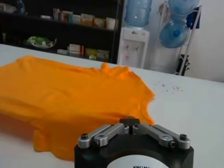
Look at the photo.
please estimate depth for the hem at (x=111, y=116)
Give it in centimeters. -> 36.4 cm
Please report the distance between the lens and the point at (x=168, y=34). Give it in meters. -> 1.451 m
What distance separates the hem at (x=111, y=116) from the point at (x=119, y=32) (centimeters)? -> 157.1 cm
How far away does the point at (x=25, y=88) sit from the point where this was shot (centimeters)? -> 45.7 cm
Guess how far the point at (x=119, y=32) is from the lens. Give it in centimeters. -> 177.5 cm
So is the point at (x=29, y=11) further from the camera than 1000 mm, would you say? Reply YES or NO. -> YES
